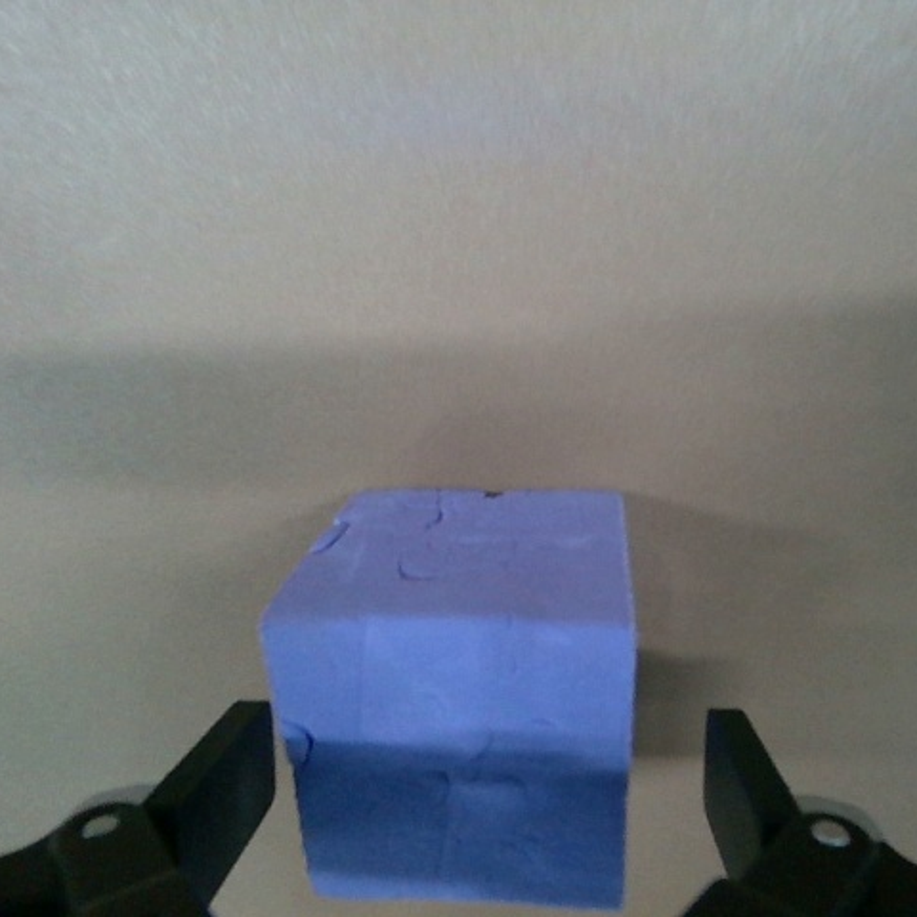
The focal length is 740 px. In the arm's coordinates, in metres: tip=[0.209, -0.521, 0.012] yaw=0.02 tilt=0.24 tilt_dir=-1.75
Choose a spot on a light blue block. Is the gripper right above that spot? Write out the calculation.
Light blue block: at (447, 635)
Where the gripper would land: (490, 746)
Offset right in the picture ≈ -0.001 m
Offset up in the picture ≈ 0.050 m
Picture right, in the arm's axes = (cos(yaw), sin(yaw)) = (cos(0.02), sin(0.02)) = (1.000, 0.020)
Picture up, in the arm's axes = (-sin(yaw), cos(yaw)) = (-0.020, 1.000)
Move = offset right × picture right + offset up × picture up = -0.001 × (1.000, 0.020) + 0.050 × (-0.020, 1.000) = (-0.002, 0.050) m
Goal = tip + move = (0.209, -0.521) + (-0.002, 0.050) = (0.207, -0.471) m
Length of the move = √((-0.002)² + 0.050²) = 0.050 m
Lined up (within 0.02 m)? 0.050 ≥ 0.02, so no
